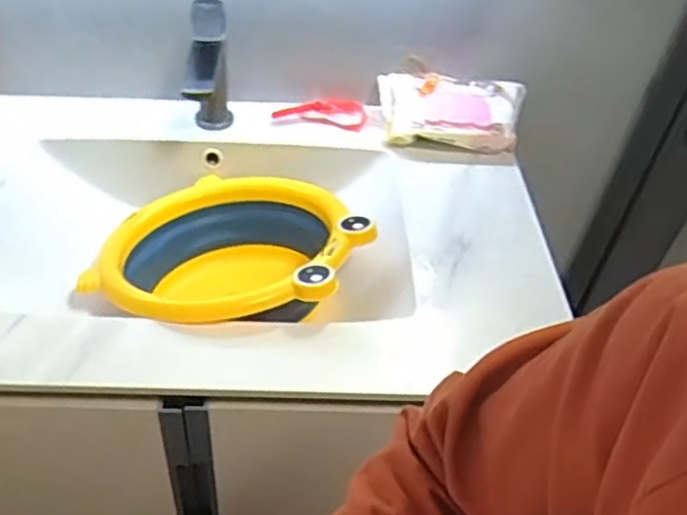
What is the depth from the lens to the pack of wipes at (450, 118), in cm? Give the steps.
Edge pixels: (379, 104), (518, 117)
Physical size across the line of sight ~ 18.3 cm
Apparent size = sqrt((518 - 379)**2 + (117 - 104)**2) = 140 px
Focal length ~ 680 px
Distance = focal length * physical size / apparent size = 680 * 18.3 / 140 = 88.9 cm
